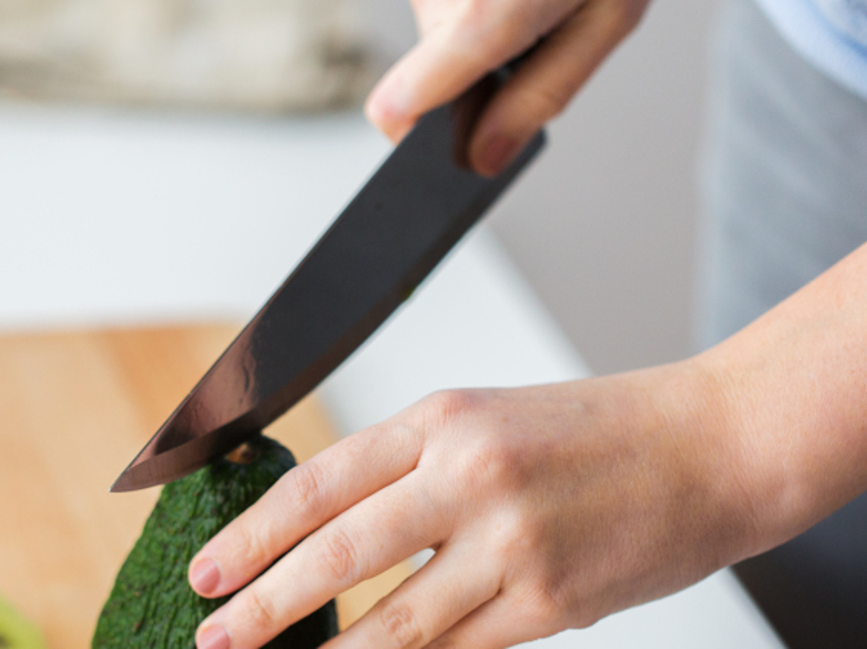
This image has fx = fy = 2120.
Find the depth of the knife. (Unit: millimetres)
The camera's distance to the knife comes out to 634mm.
